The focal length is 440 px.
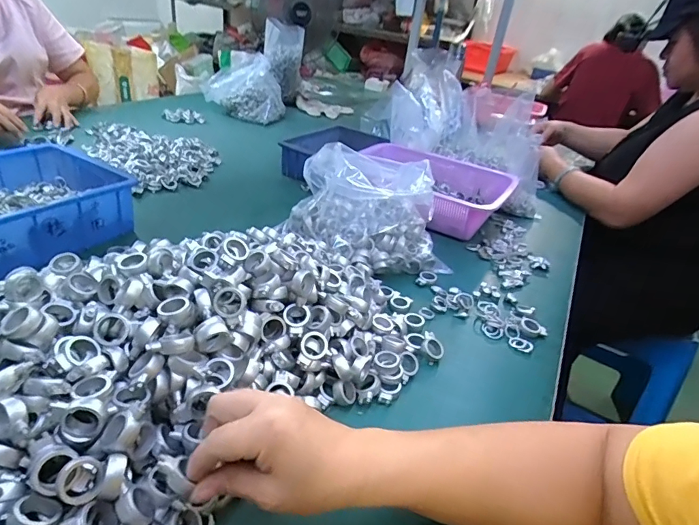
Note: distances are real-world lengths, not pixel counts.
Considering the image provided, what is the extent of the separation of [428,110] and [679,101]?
1.581 ft

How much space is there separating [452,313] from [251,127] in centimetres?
89.0

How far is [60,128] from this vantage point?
3.086ft

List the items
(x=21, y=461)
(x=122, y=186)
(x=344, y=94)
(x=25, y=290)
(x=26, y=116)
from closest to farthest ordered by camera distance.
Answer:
1. (x=21, y=461)
2. (x=25, y=290)
3. (x=122, y=186)
4. (x=26, y=116)
5. (x=344, y=94)

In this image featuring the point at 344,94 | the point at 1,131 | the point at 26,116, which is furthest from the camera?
the point at 344,94

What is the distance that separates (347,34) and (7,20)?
73.63 inches

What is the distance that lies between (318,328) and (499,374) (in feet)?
0.70

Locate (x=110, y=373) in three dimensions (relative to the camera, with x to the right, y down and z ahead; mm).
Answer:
(-174, 81, 321)

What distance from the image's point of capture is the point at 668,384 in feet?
3.42

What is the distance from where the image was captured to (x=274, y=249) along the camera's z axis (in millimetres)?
451

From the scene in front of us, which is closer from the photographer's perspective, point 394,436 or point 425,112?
point 394,436

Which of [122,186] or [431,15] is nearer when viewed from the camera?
[122,186]

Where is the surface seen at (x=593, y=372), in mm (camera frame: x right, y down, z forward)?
(763, 344, 1376)

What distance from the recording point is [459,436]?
325mm

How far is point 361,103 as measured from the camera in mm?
1661

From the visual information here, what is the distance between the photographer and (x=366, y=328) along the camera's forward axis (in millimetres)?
482

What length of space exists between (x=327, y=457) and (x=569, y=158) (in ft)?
3.66

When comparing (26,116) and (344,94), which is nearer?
(26,116)

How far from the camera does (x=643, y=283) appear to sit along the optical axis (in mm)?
948

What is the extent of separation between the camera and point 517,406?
0.47m

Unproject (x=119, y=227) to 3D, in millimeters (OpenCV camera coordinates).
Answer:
(-332, -51, 637)

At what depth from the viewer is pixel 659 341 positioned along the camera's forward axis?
97.8 cm

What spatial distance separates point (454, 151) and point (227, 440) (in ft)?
2.78
